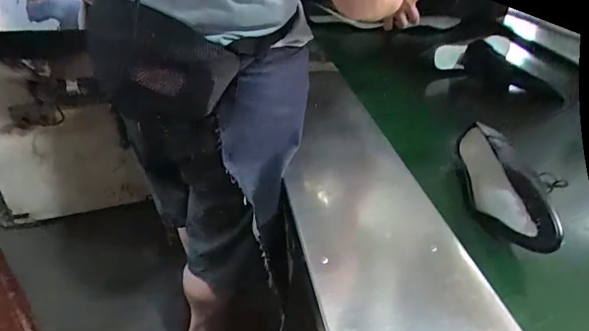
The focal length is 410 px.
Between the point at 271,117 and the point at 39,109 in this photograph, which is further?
the point at 39,109

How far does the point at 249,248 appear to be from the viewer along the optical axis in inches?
32.88

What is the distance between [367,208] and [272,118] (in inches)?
20.76

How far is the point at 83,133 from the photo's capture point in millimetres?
1160

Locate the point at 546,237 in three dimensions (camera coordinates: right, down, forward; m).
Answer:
(0.352, 0.101, 0.569)

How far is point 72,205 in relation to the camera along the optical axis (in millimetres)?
1371

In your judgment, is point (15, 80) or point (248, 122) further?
point (15, 80)

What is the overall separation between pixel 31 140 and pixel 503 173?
1224 mm

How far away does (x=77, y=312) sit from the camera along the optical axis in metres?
1.173

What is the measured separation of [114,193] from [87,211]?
0.142 m

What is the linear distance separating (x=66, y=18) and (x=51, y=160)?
499 millimetres

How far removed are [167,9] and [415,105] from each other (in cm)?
90.4

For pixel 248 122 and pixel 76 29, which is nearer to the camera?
pixel 248 122

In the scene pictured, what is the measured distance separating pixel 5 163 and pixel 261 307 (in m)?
0.911

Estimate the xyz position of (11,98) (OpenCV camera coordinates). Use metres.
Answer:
(-0.748, -0.177, 1.078)

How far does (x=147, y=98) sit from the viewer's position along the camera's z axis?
0.701 m

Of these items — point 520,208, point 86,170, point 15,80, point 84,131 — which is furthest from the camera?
point 86,170

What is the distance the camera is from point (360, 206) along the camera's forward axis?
1.075 metres

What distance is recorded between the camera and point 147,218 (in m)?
1.397

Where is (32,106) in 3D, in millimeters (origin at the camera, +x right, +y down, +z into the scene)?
(-708, -160, 1101)

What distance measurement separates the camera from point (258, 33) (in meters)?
0.575

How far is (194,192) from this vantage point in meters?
0.787

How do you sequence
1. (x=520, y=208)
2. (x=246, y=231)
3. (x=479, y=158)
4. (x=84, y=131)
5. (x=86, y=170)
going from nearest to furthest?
(x=520, y=208) < (x=479, y=158) < (x=246, y=231) < (x=84, y=131) < (x=86, y=170)
